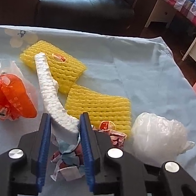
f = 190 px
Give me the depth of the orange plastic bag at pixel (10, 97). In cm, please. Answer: Maybe 13.3 centimetres.
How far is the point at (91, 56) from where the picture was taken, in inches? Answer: I'd estimate 11.2 inches.
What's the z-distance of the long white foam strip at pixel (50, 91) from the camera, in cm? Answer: It's 14.4 centimetres away.
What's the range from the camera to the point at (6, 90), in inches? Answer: Around 5.2 inches.
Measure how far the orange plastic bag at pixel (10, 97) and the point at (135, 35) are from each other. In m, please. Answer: Straight line: 1.109 metres.
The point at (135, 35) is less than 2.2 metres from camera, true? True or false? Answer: true
